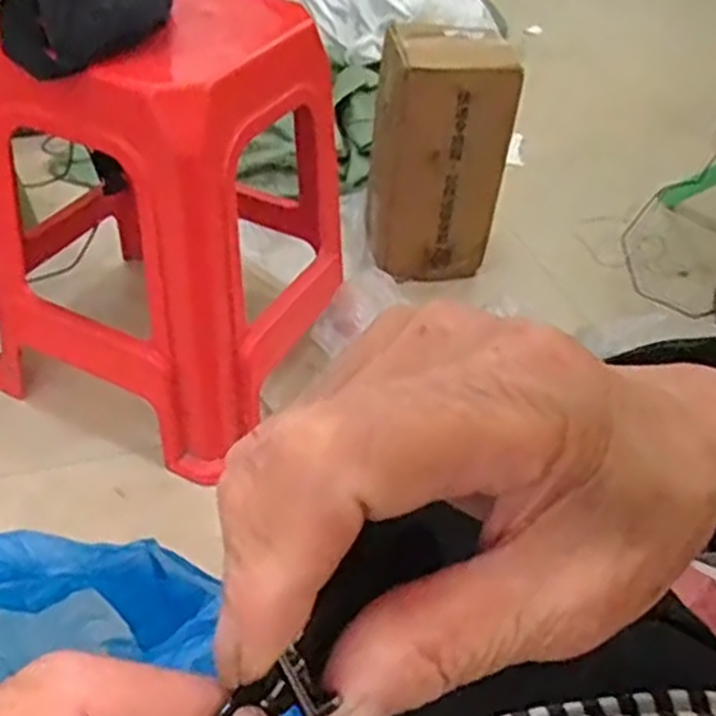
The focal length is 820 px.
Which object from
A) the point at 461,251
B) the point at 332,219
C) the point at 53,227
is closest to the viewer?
the point at 332,219

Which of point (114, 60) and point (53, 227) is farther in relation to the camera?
point (53, 227)

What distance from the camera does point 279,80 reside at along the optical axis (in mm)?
916

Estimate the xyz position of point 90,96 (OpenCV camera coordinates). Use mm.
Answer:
(-268, -262, 823)

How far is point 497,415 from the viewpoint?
0.131 metres

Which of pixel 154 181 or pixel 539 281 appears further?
pixel 539 281

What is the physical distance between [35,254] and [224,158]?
1.567ft

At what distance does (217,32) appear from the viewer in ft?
3.002

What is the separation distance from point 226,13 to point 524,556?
3.020ft

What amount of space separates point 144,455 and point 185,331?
24.4cm

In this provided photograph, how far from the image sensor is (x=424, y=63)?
117.4 cm

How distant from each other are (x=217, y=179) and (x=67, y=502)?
458mm

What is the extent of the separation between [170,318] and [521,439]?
0.851m

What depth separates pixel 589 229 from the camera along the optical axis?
150.5cm

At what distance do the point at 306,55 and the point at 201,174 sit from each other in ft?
0.678

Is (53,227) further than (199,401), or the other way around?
(53,227)

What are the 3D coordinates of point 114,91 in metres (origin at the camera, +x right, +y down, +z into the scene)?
(-0.241, -0.263, 0.813)

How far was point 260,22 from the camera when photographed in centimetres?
92.7

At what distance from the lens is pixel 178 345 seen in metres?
0.963

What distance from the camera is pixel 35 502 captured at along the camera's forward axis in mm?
1025

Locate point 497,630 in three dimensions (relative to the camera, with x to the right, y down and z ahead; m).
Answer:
(0.025, 0.049, 0.147)

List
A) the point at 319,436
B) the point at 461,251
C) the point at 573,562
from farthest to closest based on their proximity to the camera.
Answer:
the point at 461,251, the point at 573,562, the point at 319,436

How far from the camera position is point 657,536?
6.32 inches
